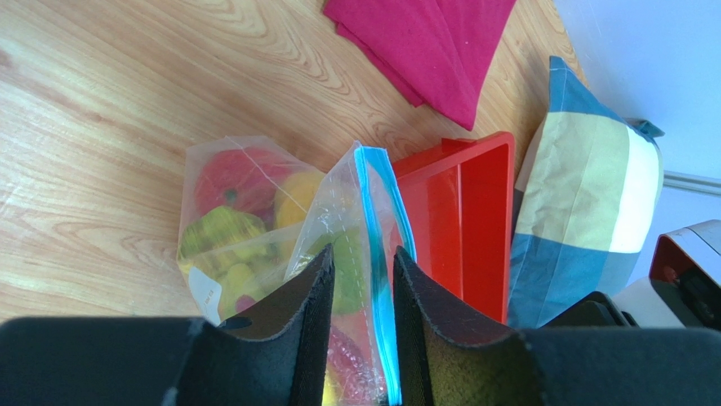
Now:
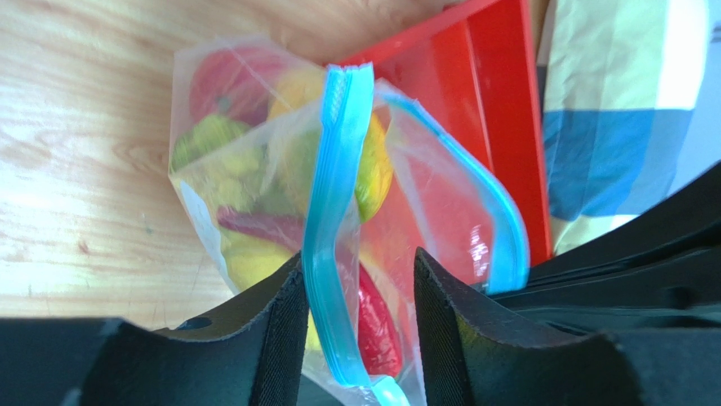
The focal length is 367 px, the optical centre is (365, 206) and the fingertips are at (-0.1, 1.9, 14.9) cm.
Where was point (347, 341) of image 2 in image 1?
out of view
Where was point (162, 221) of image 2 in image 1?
[148, 308]
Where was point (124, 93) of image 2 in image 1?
[143, 193]
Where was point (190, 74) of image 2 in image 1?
[201, 168]
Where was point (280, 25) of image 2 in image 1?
[296, 144]
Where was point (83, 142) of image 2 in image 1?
[95, 233]
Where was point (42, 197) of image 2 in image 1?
[42, 281]
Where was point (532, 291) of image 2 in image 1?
out of view
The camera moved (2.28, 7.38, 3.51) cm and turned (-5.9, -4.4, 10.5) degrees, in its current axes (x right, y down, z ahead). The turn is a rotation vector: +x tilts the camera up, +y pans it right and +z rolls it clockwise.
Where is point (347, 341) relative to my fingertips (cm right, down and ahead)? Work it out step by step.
In image 1: out of view, so can't triangulate
Depth ~ 13.0 cm
Right of the camera = (x - centre x) * depth / focal length = (347 - 365) * 13.0 / 367 = -0.6 cm
Down from the camera = (y - centre y) * depth / focal length = (341 - 206) * 13.0 / 367 = 4.8 cm
Offset = (right, down, depth) - fingertips = (-0.6, 4.8, 13.0) - (-0.1, 1.9, 14.9) = (-0.5, 2.9, -1.9) cm
Would the fingertips close on that exact spot? maybe
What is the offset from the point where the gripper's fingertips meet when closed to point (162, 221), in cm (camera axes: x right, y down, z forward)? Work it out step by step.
In image 1: (148, 308)
Lens distortion: small
Corrected for the turn = (148, 308) rotated by (5.9, 4.4, -10.5) degrees = (207, 298)
Shift in y = 298 - 221 = 77 px
Pixels from centre = 298 - 206 = 92 px
Depth = (focal length * move down - pixels from centre * move ahead) / shift = (367 * 7.38 - 92 * 3.51) / 77 = (2708.46 - 322.92) / 77 = 2385.54 / 77 = 31.0 cm
Right of the camera ~ -17.3 cm
Down from the camera ~ 1.3 cm
Offset = (right, down, depth) - fingertips = (-17.3, 1.3, 31.0) - (-0.1, 1.9, 14.9) = (-17.2, -0.6, 16.1) cm
Would the fingertips close on that exact spot? no
